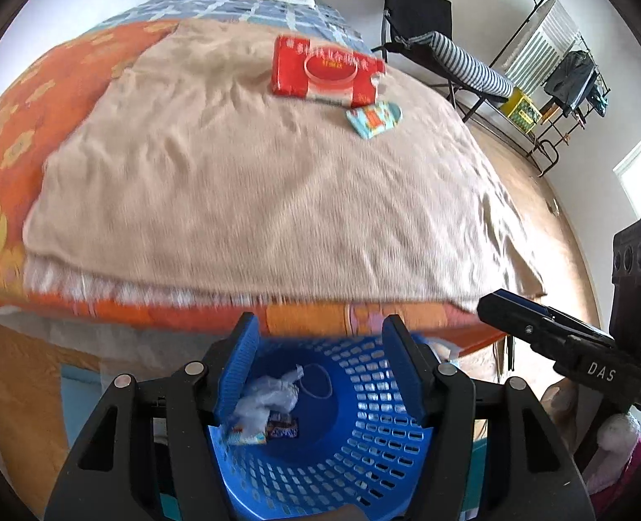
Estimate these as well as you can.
what depth is the teal sachet near 374,116 at
10.5 inches
Tell me the distance from the viewpoint to the striped lounge chair near 455,69.
28.1 inches
Give me the depth of the dark chocolate-bar wrapper near 282,429.
13.8 inches
Quick one: depth of the beige blanket near 255,190?
7.1 inches
How far away does the red box near 324,71 sit from the point where this was shot?
9.4 inches
Which has more distance from the camera: the surface at 406,260 or the crumpled white wrapper near 267,400?
the crumpled white wrapper near 267,400
depth check: the surface at 204,235 beyond the blue slotted basket near 359,448? True or false?
false
